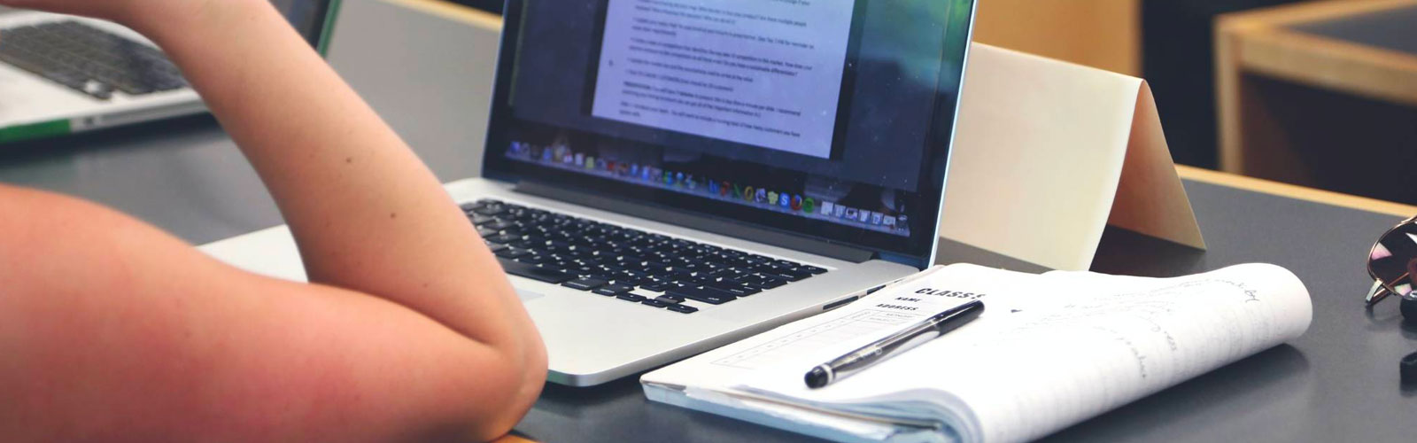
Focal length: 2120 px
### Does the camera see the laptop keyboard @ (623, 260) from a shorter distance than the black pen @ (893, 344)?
No

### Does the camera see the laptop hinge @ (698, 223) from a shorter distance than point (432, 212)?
No

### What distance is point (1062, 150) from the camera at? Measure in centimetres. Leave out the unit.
144.9

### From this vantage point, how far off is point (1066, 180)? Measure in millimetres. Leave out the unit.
1444

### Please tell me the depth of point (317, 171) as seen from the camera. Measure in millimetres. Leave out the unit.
1050

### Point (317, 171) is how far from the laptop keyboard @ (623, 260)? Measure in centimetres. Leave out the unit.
39.9

